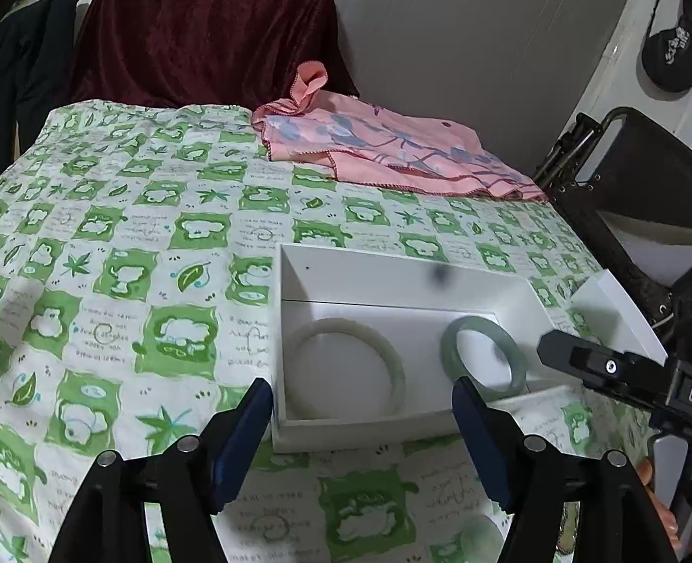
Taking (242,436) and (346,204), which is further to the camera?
(346,204)

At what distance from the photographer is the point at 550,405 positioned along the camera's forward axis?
181 millimetres

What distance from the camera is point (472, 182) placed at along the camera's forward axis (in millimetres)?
389

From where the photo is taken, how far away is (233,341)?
158 millimetres

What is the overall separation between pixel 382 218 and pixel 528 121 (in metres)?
0.747

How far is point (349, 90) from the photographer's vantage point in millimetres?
598

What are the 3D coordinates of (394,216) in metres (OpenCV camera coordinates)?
(0.047, -0.064, 0.296)

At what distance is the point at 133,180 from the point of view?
0.232m

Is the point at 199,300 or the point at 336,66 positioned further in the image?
the point at 336,66

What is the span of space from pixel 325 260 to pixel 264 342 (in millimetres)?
57

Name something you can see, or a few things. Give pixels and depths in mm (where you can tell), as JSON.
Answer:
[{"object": "greener bangle", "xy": [513, 357]}, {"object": "pale whitish bangle", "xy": [392, 363]}, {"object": "pink floral cloth", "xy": [392, 143], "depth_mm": 407}, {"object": "white open box", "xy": [392, 268], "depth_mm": 180}, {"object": "dark folded chair", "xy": [663, 173]}, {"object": "white box lid", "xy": [612, 313], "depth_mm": 252}]

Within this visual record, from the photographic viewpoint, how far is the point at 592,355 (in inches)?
4.00

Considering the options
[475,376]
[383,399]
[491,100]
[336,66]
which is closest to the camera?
[383,399]

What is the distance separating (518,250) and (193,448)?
1.249ft

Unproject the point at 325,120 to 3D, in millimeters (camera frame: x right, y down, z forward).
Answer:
(-31, -225, 389)

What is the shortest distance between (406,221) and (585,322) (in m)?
0.247

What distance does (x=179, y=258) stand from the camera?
0.186 m

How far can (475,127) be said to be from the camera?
0.703m
